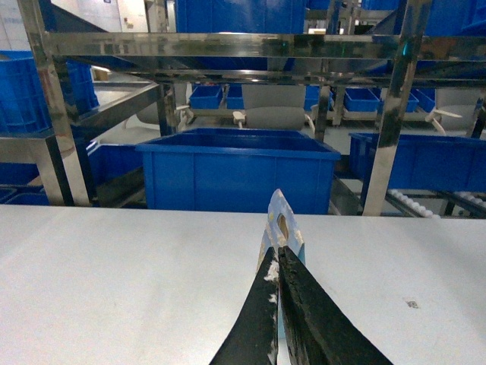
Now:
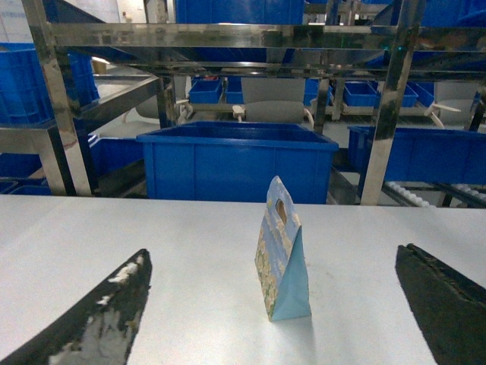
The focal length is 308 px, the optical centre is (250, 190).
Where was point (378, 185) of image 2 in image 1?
[381, 195]
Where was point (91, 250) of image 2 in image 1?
[88, 263]
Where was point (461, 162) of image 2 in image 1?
[464, 169]
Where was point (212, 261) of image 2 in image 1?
[212, 275]
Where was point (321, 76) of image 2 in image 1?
[322, 83]
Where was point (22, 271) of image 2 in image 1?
[17, 285]
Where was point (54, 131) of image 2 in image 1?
[52, 141]
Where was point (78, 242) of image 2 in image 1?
[75, 255]
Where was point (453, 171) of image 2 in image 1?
[456, 179]
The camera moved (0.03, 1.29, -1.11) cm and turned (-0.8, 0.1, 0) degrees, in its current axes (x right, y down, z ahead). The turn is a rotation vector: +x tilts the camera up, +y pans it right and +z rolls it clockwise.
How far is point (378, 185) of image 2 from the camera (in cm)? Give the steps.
In image 1: (381, 195)
Lens distortion: small
With the camera's turn undone = (381, 195) rotated by (0.8, -0.1, 0) degrees = (380, 191)
Disparity in y = 191 − 185 = 6 px, too small to triangulate
Depth by eye ≈ 66.1 cm
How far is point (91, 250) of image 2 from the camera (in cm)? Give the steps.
In image 1: (88, 263)
Lens distortion: small
With the camera's turn undone = (88, 263) rotated by (0.8, -0.1, 0) degrees = (88, 259)
Disparity in y = 259 − 250 = 9 px, too small to triangulate
Depth by eye ≈ 53.3 cm
